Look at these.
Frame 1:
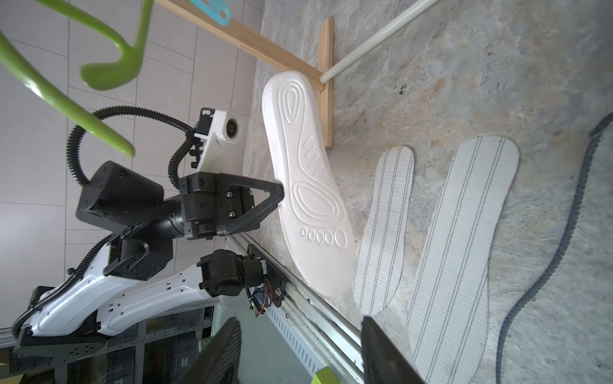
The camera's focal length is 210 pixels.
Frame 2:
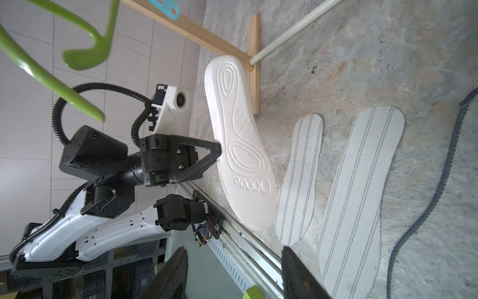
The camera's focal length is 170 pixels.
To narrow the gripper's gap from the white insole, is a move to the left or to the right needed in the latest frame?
right

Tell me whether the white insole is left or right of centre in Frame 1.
right

